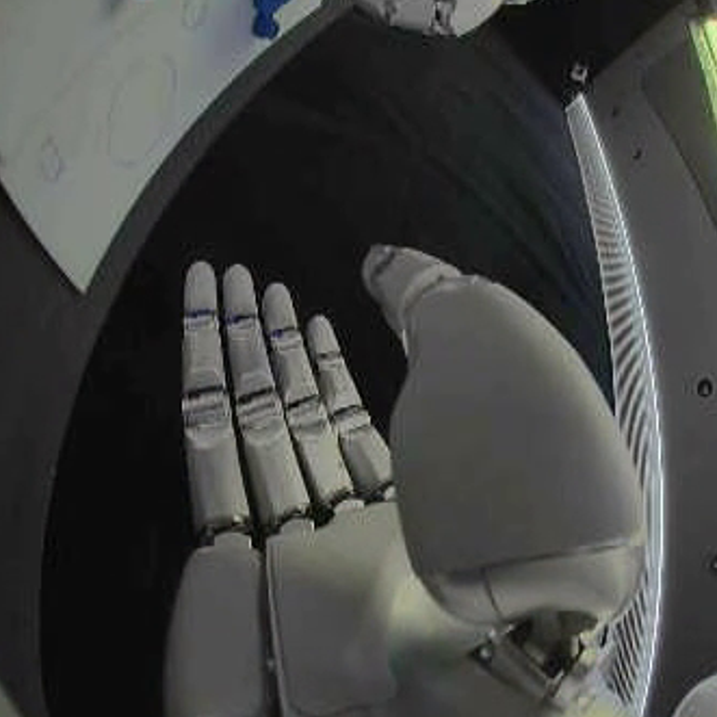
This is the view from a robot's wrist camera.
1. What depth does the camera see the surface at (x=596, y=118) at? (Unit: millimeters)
1715 millimeters
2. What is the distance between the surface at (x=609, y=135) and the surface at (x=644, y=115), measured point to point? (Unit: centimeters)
37.0 centimeters
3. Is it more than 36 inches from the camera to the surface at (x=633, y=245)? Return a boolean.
true
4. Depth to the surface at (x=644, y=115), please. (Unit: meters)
1.209 meters
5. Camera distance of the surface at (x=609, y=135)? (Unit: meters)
1.569 meters
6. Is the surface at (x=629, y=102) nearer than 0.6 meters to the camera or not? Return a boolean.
false
